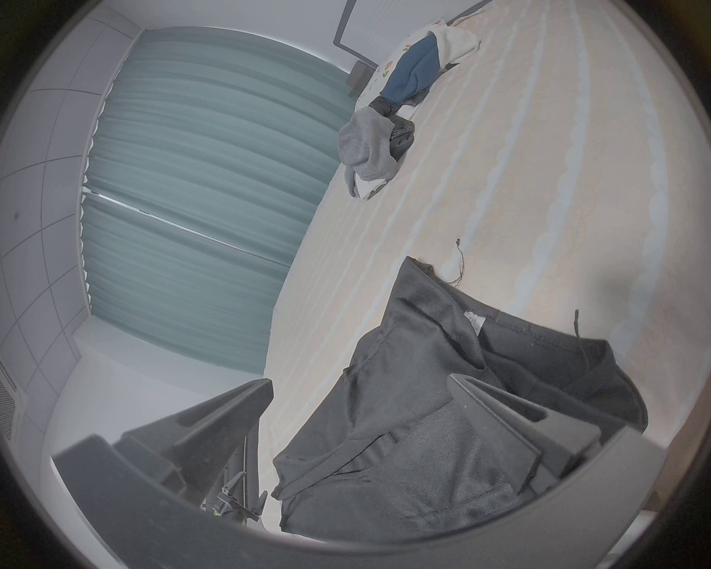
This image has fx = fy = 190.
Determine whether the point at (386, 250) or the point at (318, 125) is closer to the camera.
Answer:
The point at (386, 250).
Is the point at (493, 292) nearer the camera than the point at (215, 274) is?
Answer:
Yes.
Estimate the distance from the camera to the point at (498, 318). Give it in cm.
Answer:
12.2 centimetres.
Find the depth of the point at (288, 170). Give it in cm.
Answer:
129.1 centimetres.
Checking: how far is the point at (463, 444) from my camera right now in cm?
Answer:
9.5 centimetres.
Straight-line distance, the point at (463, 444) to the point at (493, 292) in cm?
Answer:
11.4 centimetres.
